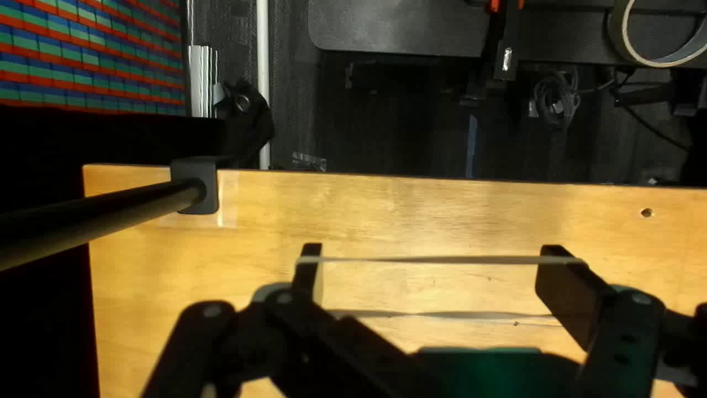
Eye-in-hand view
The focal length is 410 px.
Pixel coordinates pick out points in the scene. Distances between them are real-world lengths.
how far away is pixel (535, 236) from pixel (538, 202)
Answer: Around 0.034 meters
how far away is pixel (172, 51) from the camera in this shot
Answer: Around 1.143 meters
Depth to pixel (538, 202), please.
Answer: Around 0.391 meters
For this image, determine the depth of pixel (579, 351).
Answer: Around 0.413 meters
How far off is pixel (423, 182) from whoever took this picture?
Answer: Around 0.396 meters
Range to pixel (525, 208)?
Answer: Around 0.393 meters
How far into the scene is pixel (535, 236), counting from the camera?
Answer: Around 0.396 meters
